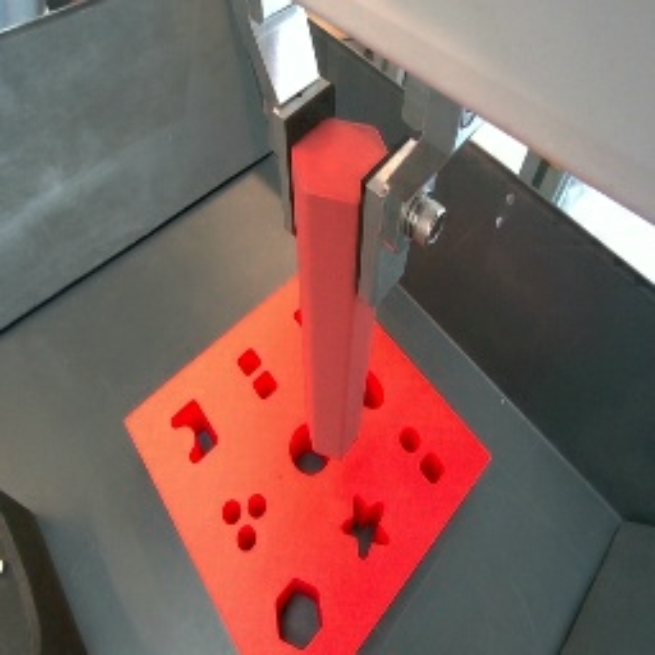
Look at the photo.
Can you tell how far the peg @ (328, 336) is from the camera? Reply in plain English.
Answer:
The z-distance from the camera to the peg @ (328, 336) is 16.1 cm.
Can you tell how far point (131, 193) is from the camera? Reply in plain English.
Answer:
The z-distance from the camera to point (131, 193) is 49.4 cm.
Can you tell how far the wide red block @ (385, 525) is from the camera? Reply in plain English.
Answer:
The z-distance from the camera to the wide red block @ (385, 525) is 31.7 cm.
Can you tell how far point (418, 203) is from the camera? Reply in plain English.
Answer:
The z-distance from the camera to point (418, 203) is 11.6 cm.
